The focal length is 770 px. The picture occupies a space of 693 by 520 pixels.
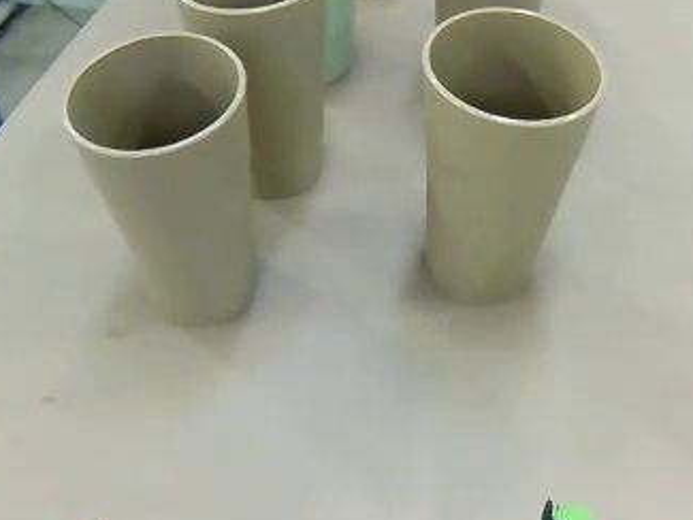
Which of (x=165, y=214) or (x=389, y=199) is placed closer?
(x=165, y=214)

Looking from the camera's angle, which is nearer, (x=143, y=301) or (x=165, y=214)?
(x=165, y=214)

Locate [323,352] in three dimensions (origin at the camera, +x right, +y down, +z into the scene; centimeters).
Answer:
(-1.3, 5.4, 44.6)

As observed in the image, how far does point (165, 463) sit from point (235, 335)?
0.292 ft

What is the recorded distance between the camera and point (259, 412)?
0.42 metres

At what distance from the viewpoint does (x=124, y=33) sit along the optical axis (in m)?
0.64

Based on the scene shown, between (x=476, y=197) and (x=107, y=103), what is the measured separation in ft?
0.63

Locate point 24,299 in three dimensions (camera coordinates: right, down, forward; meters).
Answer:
(-0.209, 0.024, 0.472)

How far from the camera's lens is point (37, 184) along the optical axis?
0.53 meters

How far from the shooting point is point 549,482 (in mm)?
398

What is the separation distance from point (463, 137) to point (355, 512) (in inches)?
7.78

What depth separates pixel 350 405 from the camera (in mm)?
426

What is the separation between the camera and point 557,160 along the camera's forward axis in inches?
14.11

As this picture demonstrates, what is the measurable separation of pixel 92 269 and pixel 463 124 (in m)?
0.27

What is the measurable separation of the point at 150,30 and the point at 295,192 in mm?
239

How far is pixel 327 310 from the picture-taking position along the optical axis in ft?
1.52

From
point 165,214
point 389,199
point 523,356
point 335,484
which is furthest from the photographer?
point 389,199

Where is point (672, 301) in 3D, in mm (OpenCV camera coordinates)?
(210, 24, 466)

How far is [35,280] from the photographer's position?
0.48 meters

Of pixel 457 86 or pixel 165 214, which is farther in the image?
pixel 457 86

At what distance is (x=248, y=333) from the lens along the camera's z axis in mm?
454

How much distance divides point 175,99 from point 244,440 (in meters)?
0.19

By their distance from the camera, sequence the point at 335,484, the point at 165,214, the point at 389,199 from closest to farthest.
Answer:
1. the point at 165,214
2. the point at 335,484
3. the point at 389,199
